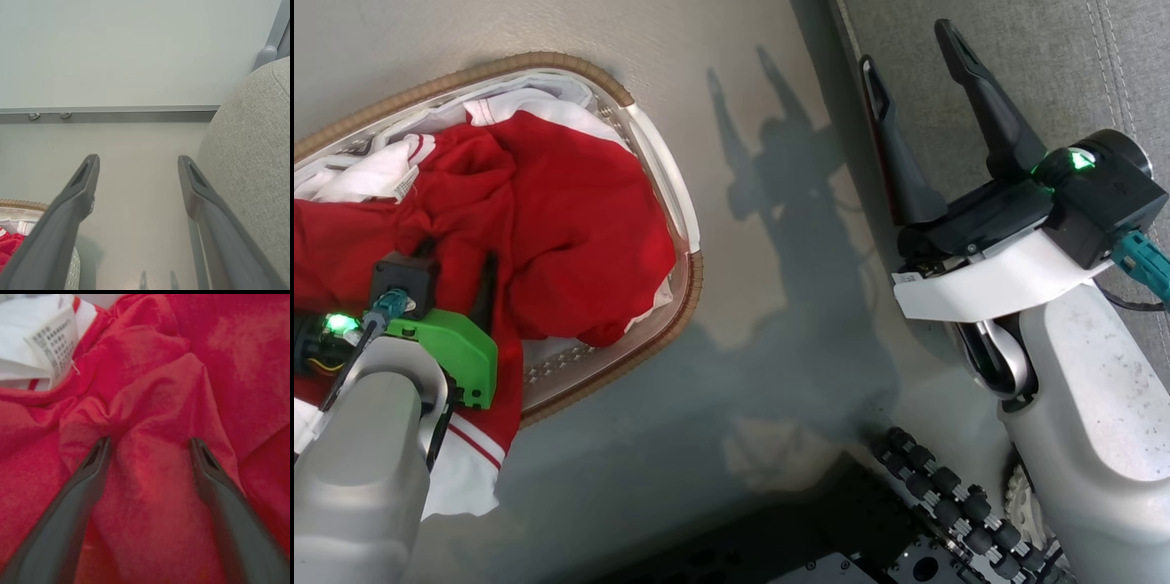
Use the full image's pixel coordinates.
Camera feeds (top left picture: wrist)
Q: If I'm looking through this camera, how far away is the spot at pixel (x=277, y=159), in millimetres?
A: approx. 152 mm
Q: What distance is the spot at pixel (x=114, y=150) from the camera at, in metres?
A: approx. 0.544 m
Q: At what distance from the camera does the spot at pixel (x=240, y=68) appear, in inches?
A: approx. 18.6 in
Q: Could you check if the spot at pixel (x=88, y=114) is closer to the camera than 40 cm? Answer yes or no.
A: no
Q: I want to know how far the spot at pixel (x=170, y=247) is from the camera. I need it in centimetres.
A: approx. 38.0 cm
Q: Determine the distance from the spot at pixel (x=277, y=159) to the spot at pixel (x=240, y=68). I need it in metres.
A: approx. 0.391 m
